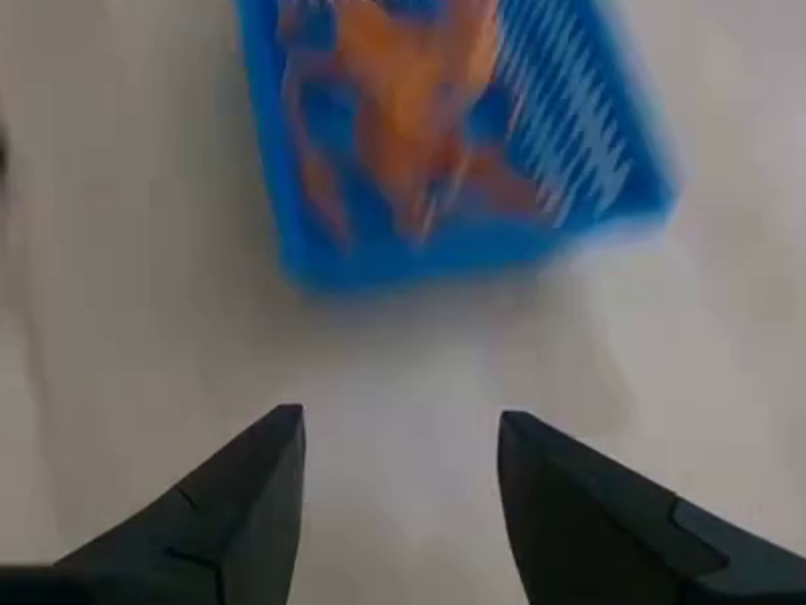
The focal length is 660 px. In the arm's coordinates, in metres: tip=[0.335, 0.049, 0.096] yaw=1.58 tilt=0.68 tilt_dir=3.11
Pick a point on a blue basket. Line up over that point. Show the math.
Blue basket: pixel (581, 146)
Going straight down, the gripper lands at: (366, 486)
Gap right in the picture ≈ 0.071 m
Gap up in the picture ≈ 0.107 m
Picture right, in the arm's axes = (cos(yaw), sin(yaw)) = (cos(1.58), sin(1.58)) = (-0.009, 1.000)
Picture up, in the arm's axes = (-sin(yaw), cos(yaw)) = (-1.000, -0.009)
Move = gap right × picture right + gap up × picture up = 0.071 × (-0.009, 1.000) + 0.107 × (-1.000, -0.009) = (-0.108, 0.070) m
New position = tip + move = (0.335, 0.049) + (-0.108, 0.070) = (0.227, 0.119) m
Length of the move = √((-0.108)² + 0.070²) = 0.129 m
Already lined up (within 0.02 m)? 0.129 ≥ 0.02, so no
